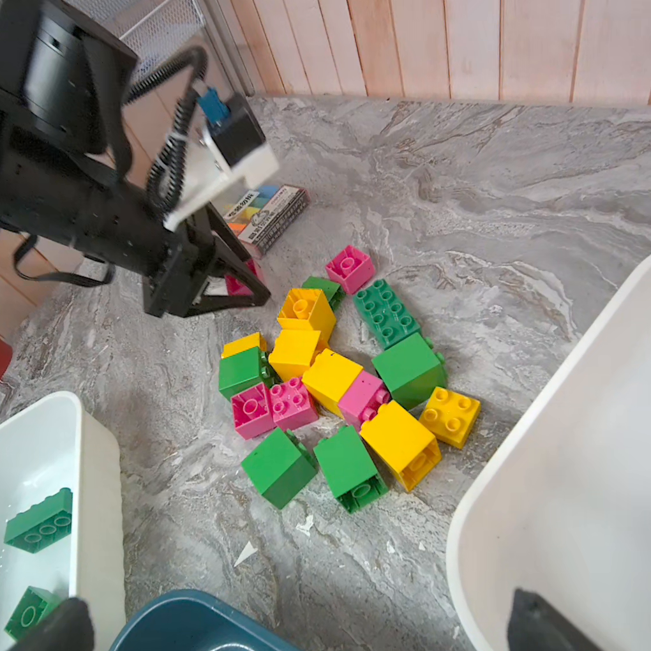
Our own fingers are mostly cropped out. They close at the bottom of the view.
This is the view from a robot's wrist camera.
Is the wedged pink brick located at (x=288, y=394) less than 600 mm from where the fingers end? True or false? true
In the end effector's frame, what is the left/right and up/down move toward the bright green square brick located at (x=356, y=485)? 41 mm right, 93 mm down
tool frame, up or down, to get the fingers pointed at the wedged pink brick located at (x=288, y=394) down
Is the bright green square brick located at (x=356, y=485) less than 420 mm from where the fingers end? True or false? true
